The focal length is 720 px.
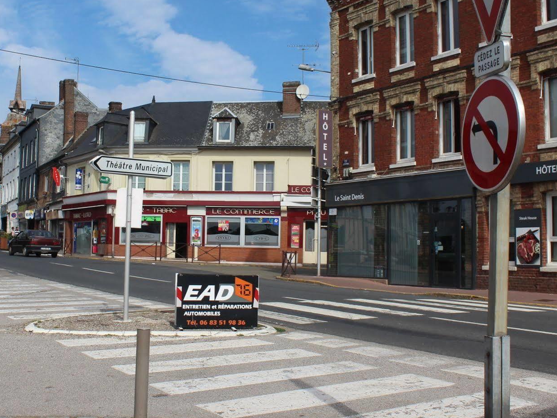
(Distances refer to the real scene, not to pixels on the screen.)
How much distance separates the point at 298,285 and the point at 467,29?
9174 millimetres

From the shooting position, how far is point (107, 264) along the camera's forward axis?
32.3m

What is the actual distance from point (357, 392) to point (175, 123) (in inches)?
1507

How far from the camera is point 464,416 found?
6055 millimetres

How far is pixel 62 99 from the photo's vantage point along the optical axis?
57.1 meters

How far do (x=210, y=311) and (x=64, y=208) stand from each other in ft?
133

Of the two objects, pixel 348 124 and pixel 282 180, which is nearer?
pixel 348 124

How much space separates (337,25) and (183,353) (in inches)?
796

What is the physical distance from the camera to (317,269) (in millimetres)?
29341

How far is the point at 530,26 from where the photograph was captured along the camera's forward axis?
2019cm

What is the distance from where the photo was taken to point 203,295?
1024 centimetres

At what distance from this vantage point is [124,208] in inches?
421

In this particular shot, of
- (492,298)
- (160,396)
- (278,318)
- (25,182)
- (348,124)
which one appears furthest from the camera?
(25,182)

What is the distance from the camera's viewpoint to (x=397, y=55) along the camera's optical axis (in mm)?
24307

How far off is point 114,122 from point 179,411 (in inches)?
1567

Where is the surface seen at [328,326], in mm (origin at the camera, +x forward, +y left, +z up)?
(11562, -768, -1838)

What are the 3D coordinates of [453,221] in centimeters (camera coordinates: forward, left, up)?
(2221, -519, -36)

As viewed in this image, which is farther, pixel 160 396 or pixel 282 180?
pixel 282 180

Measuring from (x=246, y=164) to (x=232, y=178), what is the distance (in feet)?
3.80

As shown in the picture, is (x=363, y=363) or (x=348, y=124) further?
(x=348, y=124)

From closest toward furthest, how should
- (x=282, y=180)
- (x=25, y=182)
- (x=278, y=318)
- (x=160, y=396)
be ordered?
1. (x=160, y=396)
2. (x=278, y=318)
3. (x=282, y=180)
4. (x=25, y=182)

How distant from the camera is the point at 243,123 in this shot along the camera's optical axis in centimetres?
4276

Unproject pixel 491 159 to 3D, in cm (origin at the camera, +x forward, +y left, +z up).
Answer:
(384, -109, 26)
